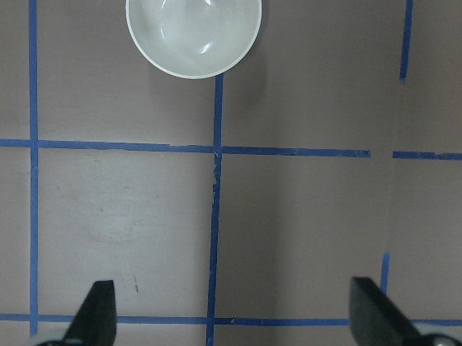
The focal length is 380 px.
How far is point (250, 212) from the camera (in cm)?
51.6
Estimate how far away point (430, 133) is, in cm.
51.4
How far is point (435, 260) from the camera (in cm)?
53.4
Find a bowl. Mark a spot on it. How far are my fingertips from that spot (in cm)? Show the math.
Where the fingertips would meet: pixel (229, 286), depth ≈ 16.0 cm
Bowl: pixel (195, 3), depth ≈ 48.7 cm
Ahead = object depth − fingertip depth = 48.7 − 16.0 = 32.7 cm
Right of the fingertips ≈ -2.0 cm
Down from the fingertips ≈ -24.3 cm
Total distance = √(ahead² + right² + down²) = √(32.7² + (-2.0)² + (-24.3)²) = 40.8 cm
